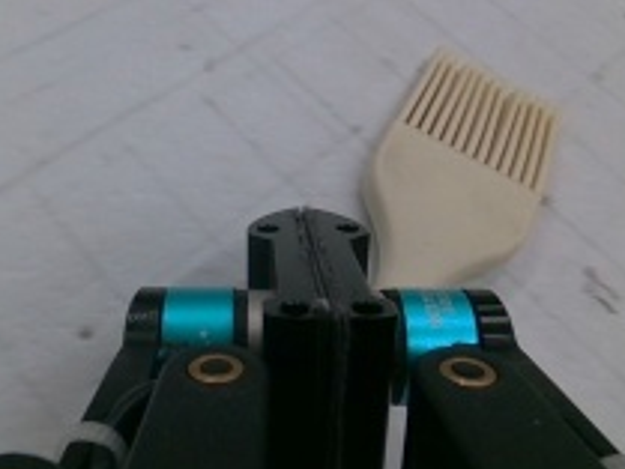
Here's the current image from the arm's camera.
**Distance of the cream brush at (465, 159) from camera < 70 millimetres?**
nope

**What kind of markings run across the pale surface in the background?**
It has faint straight lines along with a few darker smudges and scuffs.

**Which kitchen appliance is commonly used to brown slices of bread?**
A toaster

**Is it more than 66 millimetres from the camera to point (470, 150)?**
yep

**Does point (136, 61) sit beyond the 100 millimetres mark from the camera?**
yep

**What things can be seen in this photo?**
A black-and-blue gripper, a cream comb-like brush and a pale surface

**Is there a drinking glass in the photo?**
No, there is no drinking glass in the photo.

